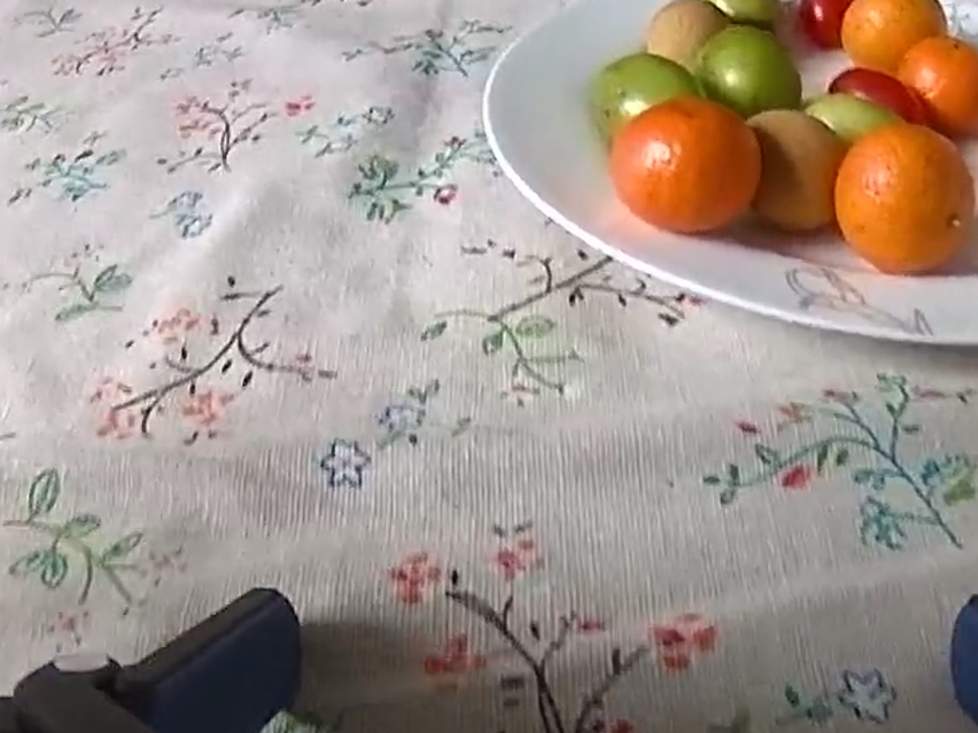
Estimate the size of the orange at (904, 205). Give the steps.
Real span ~ 3.2 cm
Edge pixels: (904, 123), (904, 274)
Apparent span = 274 - 123 = 151 px
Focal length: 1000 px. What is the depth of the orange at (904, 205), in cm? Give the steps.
Distance = focal length * real span / apparent span = 1000 * 3.2 / 151 = 21.2 cm
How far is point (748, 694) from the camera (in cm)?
14.6
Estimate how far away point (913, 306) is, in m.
0.198
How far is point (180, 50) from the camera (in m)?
0.332
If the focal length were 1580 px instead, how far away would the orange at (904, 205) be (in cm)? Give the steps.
Distance = focal length * real span / apparent span = 1580 * 3.2 / 151 = 33.5 cm
